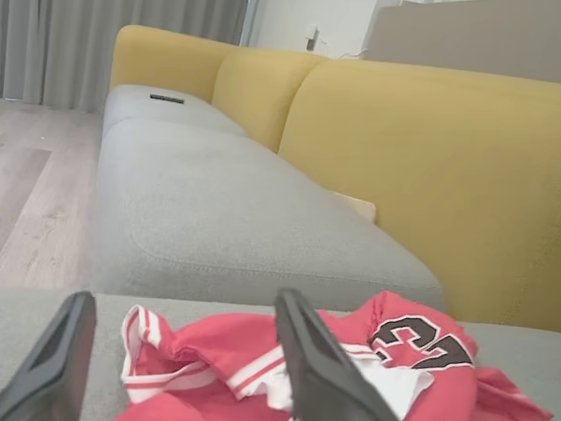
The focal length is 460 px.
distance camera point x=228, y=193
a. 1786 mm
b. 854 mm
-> b
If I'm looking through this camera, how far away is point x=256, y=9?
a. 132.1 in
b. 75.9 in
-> a
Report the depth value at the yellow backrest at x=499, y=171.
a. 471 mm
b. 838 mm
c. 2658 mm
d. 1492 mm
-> b
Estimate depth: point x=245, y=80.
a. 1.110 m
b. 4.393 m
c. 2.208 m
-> c
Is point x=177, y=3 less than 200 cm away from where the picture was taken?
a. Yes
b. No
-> b
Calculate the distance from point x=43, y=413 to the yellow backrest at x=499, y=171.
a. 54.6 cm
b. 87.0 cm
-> b
